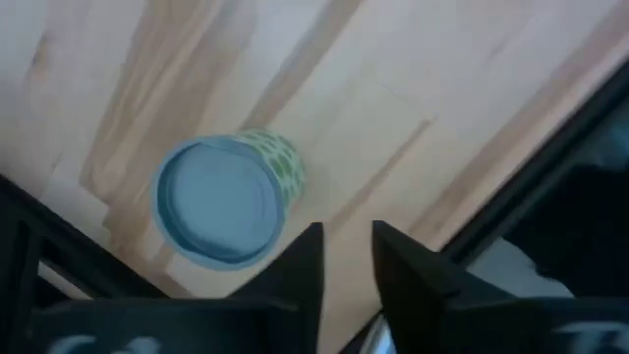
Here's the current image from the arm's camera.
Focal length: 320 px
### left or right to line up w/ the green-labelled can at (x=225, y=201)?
left

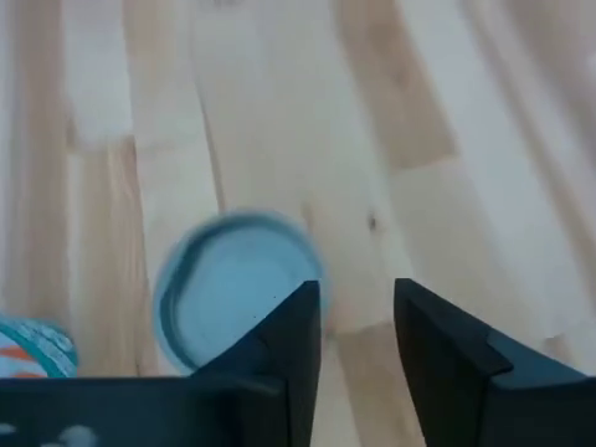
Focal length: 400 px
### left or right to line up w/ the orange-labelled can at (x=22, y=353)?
left

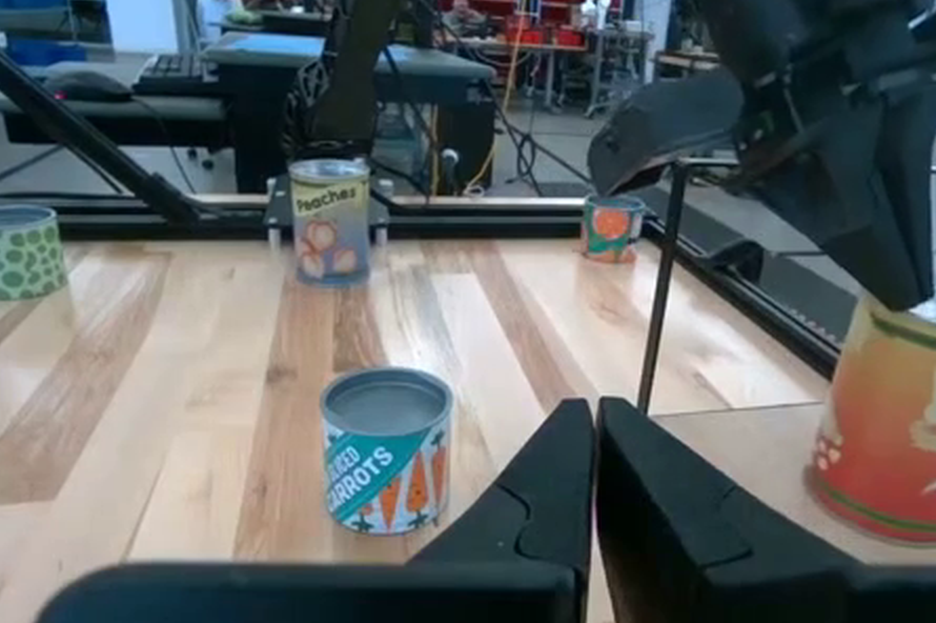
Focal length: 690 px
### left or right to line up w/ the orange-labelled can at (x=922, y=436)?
right

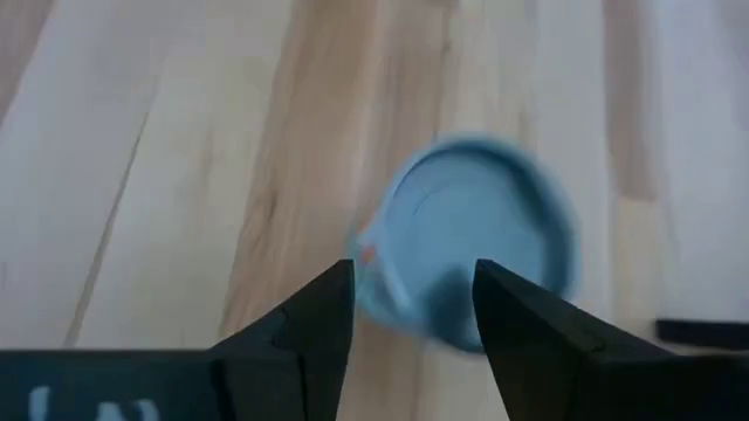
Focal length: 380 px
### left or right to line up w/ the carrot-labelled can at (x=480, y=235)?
right

